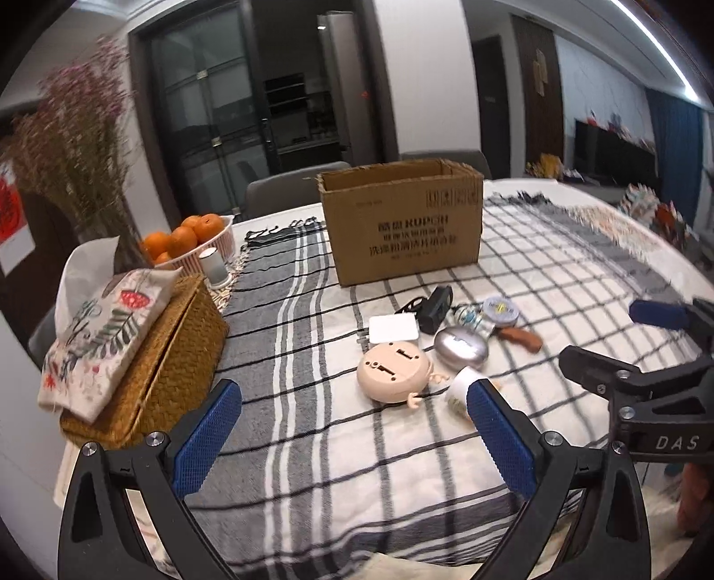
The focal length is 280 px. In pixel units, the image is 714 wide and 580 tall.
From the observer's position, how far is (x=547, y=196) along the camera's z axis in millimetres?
677

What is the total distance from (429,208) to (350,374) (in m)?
0.24

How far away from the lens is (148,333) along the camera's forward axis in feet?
0.79

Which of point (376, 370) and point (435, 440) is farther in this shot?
point (376, 370)

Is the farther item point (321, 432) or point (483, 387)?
point (321, 432)

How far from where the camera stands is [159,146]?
1.22m

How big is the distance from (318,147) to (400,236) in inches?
128.28

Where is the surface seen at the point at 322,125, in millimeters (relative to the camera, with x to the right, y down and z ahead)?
(-419, -2369, 3092)

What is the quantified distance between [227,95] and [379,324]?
1.73 m

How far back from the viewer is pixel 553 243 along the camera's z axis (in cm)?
44.1

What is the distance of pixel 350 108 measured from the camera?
1.46m

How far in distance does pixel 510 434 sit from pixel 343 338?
269 mm

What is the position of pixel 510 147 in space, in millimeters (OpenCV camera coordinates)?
(1835, -1828, 2453)

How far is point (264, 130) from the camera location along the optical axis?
1356 mm

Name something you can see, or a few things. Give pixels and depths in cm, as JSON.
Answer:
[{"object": "wicker tissue box", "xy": [147, 357], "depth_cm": 21.1}, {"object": "open cardboard box", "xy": [404, 223], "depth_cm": 35.7}, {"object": "small white cup", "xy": [214, 268], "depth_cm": 46.5}, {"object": "round beige toy", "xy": [395, 368], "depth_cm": 24.2}]

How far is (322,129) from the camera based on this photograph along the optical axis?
3.12m

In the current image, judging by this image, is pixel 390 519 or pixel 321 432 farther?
pixel 321 432

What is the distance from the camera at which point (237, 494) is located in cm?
18.5
